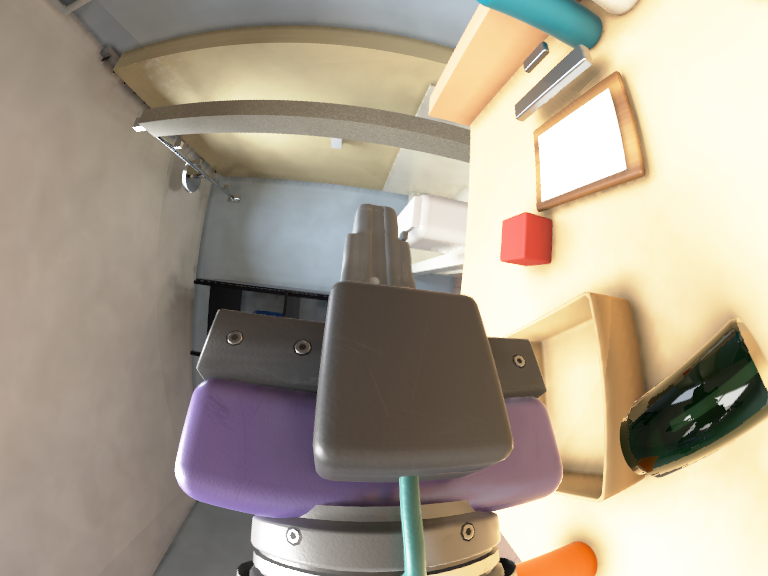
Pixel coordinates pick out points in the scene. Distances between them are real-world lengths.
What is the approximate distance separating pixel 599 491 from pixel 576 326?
5.77 inches

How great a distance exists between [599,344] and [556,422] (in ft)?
0.412

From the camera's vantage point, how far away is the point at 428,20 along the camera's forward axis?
81.6 centimetres

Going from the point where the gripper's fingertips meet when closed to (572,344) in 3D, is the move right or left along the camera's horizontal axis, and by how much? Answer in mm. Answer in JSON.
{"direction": "right", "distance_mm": 179}

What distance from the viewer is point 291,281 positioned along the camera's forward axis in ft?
8.760

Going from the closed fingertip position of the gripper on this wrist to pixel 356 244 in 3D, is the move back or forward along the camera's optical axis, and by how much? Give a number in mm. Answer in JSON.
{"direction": "back", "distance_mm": 38}

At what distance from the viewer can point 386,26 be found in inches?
34.57

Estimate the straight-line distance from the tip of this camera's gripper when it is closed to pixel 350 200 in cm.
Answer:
273.5

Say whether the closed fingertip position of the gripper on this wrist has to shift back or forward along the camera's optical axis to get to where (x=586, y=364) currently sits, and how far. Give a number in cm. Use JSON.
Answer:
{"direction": "forward", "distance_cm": 4.7}

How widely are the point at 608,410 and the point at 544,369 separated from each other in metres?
0.134

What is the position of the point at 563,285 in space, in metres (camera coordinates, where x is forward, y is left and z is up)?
(0.251, -0.179, 0.002)

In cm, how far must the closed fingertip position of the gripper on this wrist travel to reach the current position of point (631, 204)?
20.8

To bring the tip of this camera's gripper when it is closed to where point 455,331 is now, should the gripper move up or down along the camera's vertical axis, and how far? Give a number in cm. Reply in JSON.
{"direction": "down", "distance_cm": 4.1}

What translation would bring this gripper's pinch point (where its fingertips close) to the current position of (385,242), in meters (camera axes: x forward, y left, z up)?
(-0.033, -0.007, -0.014)

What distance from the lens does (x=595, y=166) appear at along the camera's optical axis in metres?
0.190

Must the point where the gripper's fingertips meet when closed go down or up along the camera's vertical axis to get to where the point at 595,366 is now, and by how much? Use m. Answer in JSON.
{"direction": "down", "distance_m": 0.099}

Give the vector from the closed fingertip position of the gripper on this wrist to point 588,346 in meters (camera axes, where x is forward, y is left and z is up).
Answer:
(0.049, -0.183, -0.084)

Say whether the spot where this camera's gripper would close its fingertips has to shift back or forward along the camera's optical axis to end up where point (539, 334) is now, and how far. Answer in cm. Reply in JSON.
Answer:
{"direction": "forward", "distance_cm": 9.2}

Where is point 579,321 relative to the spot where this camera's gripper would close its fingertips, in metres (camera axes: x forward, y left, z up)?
(0.056, -0.176, -0.062)

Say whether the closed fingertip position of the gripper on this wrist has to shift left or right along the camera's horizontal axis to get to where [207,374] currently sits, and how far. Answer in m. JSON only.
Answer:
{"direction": "left", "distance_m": 0.036}
